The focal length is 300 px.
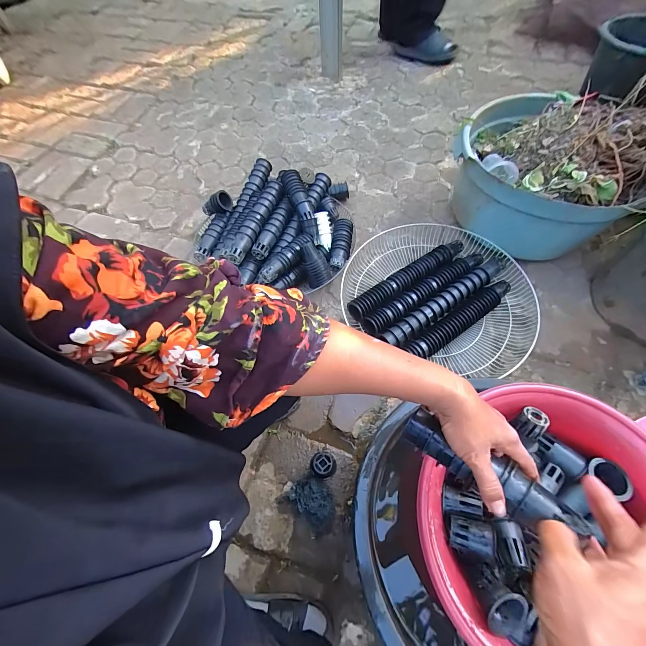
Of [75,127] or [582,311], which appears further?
[75,127]

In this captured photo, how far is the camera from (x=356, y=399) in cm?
66.3

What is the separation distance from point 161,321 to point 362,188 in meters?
0.926

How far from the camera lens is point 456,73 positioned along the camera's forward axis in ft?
4.037

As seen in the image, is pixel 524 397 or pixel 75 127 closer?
pixel 524 397

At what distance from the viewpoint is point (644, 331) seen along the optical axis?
0.656 m

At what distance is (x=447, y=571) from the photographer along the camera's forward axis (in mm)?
364

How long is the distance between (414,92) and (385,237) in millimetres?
776

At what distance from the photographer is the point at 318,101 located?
1164mm

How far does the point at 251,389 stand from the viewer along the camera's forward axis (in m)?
0.246

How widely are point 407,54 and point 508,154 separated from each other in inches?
38.68

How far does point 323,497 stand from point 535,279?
2.441ft

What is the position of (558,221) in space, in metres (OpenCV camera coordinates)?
(0.516, -0.222, 0.649)

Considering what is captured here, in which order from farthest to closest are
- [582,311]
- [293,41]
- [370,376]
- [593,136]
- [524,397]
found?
[293,41]
[582,311]
[593,136]
[524,397]
[370,376]

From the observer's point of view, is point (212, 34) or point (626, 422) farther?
point (212, 34)

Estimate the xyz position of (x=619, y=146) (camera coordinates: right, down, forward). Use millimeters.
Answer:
(627, -375, 628)

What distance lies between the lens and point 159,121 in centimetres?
122.6

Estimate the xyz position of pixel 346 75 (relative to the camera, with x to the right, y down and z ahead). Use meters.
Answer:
(0.094, -1.008, 1.210)

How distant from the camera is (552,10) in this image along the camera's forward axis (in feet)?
4.484

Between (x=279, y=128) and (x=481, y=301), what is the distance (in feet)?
3.132

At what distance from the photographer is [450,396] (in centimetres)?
27.1

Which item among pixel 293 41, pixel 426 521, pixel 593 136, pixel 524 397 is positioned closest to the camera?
pixel 426 521

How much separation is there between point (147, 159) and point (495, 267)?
1.234 m
